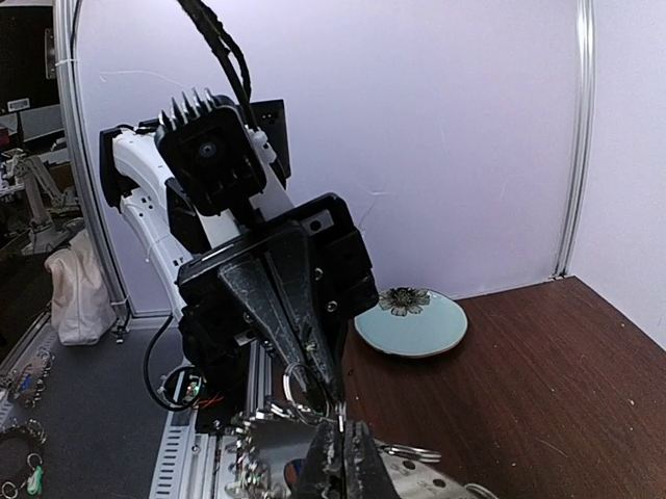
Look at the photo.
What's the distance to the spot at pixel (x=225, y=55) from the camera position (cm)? 14.0 cm
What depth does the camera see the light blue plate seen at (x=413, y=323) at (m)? 0.609 m
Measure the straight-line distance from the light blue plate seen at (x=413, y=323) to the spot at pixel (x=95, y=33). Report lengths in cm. 76.9 cm
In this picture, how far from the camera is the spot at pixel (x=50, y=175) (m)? 0.893 m
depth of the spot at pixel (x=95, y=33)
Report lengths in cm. 43.1 cm
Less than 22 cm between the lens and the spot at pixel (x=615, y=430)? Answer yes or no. no
